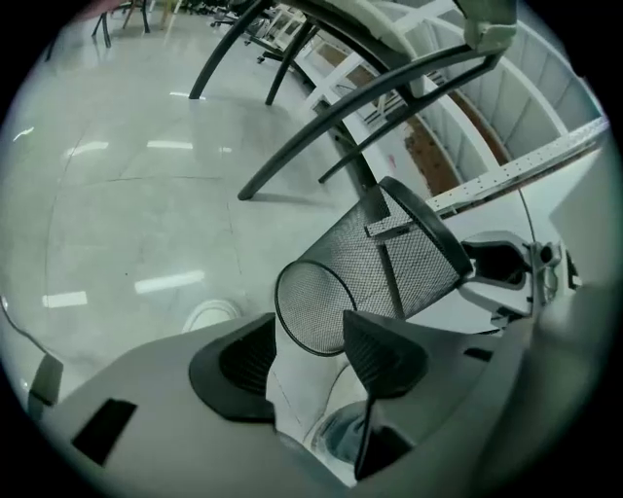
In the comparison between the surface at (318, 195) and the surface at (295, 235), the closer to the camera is the surface at (295, 235).
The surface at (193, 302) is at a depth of 0.20 metres.
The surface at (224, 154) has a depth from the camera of 0.31 metres.
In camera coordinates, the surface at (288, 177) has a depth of 0.44 metres.
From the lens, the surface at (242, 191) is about 0.30 metres away.
